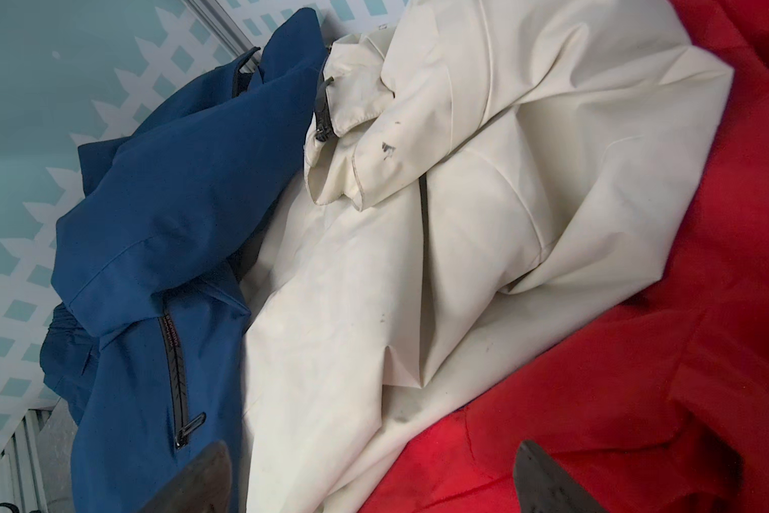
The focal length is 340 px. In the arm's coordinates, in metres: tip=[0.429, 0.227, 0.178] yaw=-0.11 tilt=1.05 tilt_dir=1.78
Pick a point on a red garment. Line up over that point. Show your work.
Red garment: at (696, 406)
Going straight down, the gripper lands at: (458, 473)
Gap right in the picture ≈ 0.087 m
Gap up in the picture ≈ 0.018 m
Picture right, in the arm's axes = (cos(yaw), sin(yaw)) = (cos(-0.11), sin(-0.11)) = (0.994, -0.110)
Picture up, in the arm's axes = (-sin(yaw), cos(yaw)) = (0.110, 0.994)
Move = gap right × picture right + gap up × picture up = 0.087 × (0.994, -0.110) + 0.018 × (0.110, 0.994) = (0.088, 0.008) m
Target = tip + move = (0.429, 0.227) + (0.088, 0.008) = (0.517, 0.235) m
Distance to move = √(0.088² + 0.008²) = 0.088 m
Lined up before moving (within 0.02 m)? 0.088 ≥ 0.02, so no
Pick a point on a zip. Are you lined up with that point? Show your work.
Zip: at (183, 425)
Going straight down, the gripper lands at: (458, 473)
Gap right in the picture ≈ -0.232 m
Gap up in the picture ≈ 0.033 m
Picture right, in the arm's axes = (cos(yaw), sin(yaw)) = (cos(-0.11), sin(-0.11)) = (0.994, -0.110)
Picture up, in the arm's axes = (-sin(yaw), cos(yaw)) = (0.110, 0.994)
Move = gap right × picture right + gap up × picture up = -0.232 × (0.994, -0.110) + 0.033 × (0.110, 0.994) = (-0.227, 0.058) m
Target = tip + move = (0.429, 0.227) + (-0.227, 0.058) = (0.202, 0.285) m
Distance to move = √((-0.227)² + 0.058²) = 0.234 m
Lined up (within 0.02 m)? 0.234 ≥ 0.02, so no
